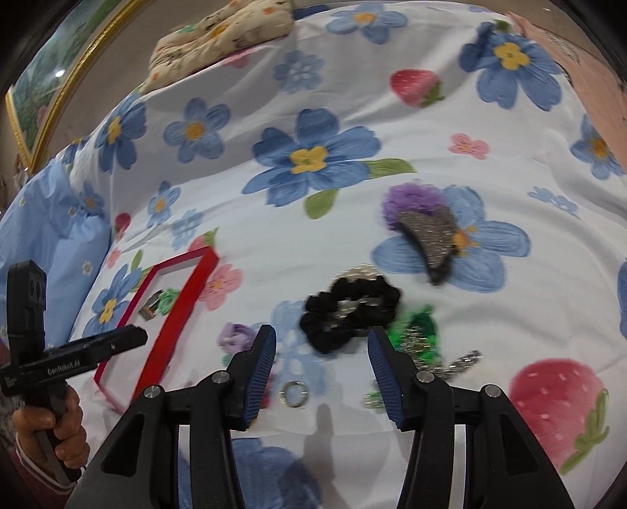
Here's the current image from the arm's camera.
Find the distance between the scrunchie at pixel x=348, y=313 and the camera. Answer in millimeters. It's roughly 201 mm from the lens.
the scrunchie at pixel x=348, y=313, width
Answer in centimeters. Maybe 5.7 cm.
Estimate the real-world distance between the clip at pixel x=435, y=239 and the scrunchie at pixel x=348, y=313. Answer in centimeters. Looks like 10.7 cm.
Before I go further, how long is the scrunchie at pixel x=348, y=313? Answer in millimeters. Probably 89 mm.
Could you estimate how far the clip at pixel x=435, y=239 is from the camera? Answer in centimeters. It's 20.8 cm away.
